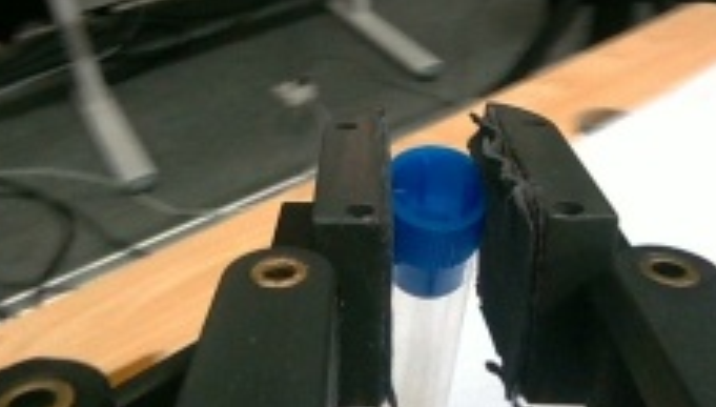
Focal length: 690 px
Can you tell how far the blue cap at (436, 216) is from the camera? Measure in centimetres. 9.0 centimetres
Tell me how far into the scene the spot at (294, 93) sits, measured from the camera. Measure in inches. 64.4 inches
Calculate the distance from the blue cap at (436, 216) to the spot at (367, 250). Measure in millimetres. 16 millimetres
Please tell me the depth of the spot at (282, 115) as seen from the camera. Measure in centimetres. 160.9 centimetres
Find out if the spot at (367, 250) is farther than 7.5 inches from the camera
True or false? false
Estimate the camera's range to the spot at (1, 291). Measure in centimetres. 126.1 centimetres
